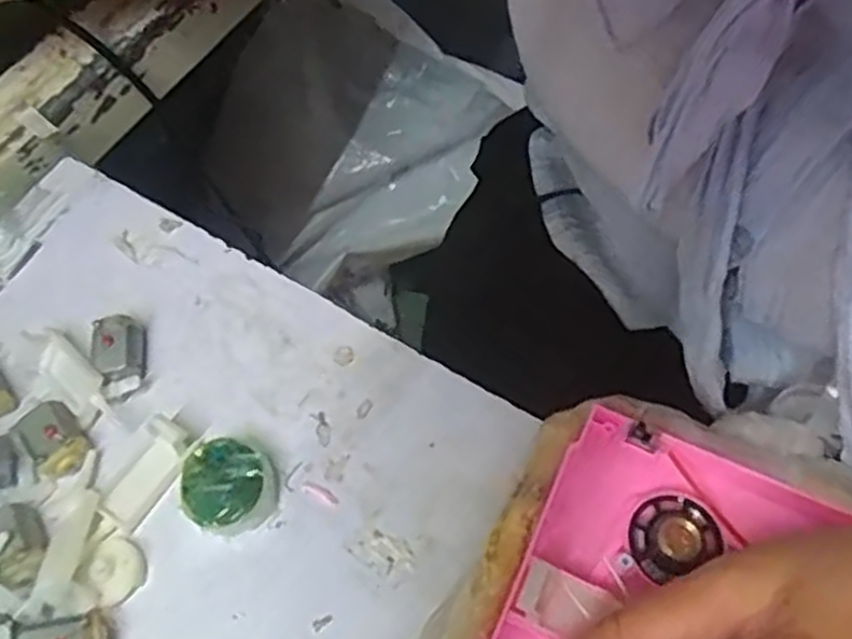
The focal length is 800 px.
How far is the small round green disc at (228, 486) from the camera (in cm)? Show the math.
Edges: (178, 488), (278, 488)
Physical size: about 3.7 cm
Size in the image = 278 - 178 = 100 px
Depth = focal length * physical size / size in the image = 800 * 3.7 / 100 = 29.6 cm
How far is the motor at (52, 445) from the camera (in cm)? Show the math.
Edges: (34, 407), (75, 473)
Physical size: about 3.0 cm
Size in the image = sqrt((75 - 34)^2 + (473 - 407)^2) = 78 px
Depth = focal length * physical size / size in the image = 800 * 3.0 / 78 = 30.8 cm
